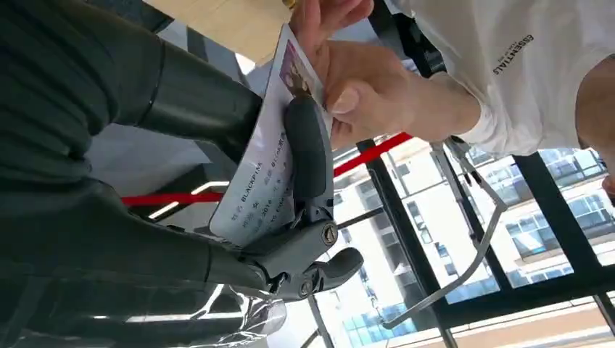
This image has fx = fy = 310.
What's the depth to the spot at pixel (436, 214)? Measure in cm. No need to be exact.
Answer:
approximately 311 cm
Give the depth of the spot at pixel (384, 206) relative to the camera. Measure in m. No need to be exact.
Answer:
approximately 3.27 m
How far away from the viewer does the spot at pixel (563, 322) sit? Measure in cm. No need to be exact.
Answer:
approximately 262 cm
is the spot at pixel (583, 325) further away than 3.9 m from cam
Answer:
no
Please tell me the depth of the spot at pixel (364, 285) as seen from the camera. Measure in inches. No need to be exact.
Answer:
approximately 133 in
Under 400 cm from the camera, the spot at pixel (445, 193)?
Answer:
yes
